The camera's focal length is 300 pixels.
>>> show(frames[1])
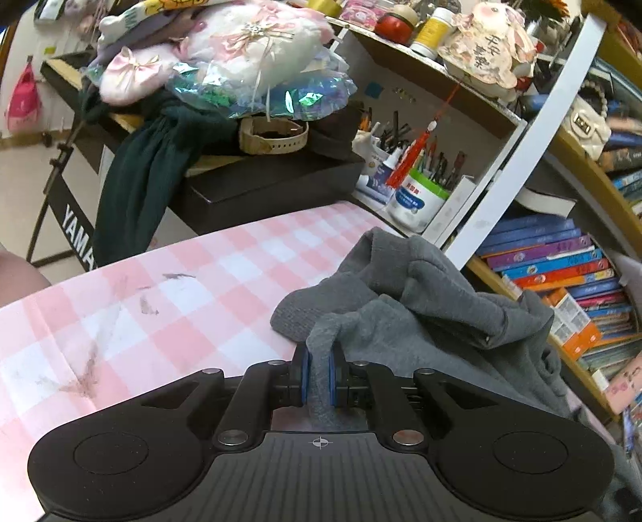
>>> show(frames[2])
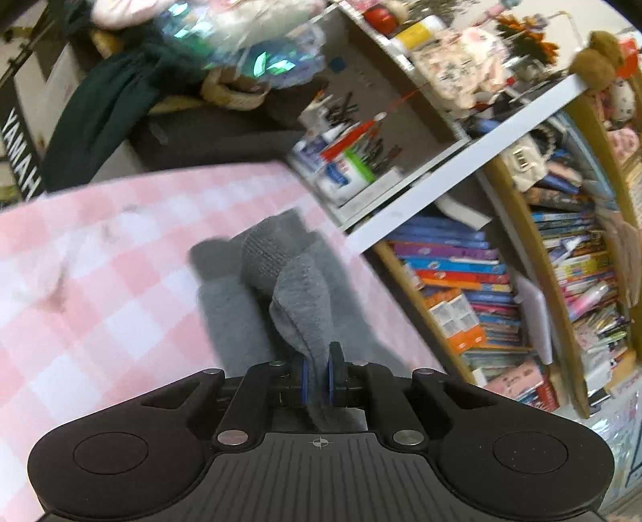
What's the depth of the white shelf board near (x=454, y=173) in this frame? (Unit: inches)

17.5

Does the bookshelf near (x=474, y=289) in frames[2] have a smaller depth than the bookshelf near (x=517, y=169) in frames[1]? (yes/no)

no

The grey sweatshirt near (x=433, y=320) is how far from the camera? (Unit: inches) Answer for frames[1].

7.4

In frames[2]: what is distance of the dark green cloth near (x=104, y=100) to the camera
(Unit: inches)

7.2

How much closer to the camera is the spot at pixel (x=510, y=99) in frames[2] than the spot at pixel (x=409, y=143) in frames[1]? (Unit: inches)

8.2

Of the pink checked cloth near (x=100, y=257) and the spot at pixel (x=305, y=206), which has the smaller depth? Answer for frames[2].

pink checked cloth near (x=100, y=257)

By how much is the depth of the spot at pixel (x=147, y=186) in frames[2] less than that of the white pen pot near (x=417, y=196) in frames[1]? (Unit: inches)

12.0

